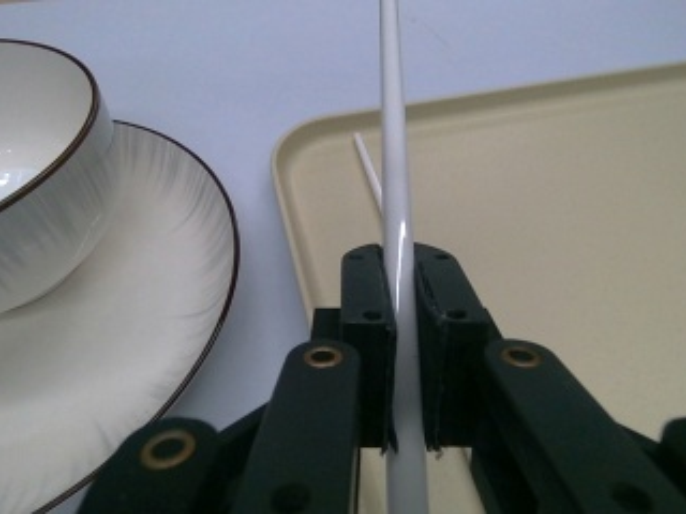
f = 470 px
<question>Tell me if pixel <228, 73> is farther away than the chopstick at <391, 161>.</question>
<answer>Yes</answer>
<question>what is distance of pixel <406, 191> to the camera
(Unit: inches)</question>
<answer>4.6 inches</answer>
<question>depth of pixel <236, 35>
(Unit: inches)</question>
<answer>12.7 inches</answer>
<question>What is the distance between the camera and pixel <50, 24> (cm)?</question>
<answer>33.3 centimetres</answer>
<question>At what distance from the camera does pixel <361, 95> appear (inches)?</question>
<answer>11.0 inches</answer>
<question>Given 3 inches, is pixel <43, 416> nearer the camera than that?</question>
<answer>No</answer>
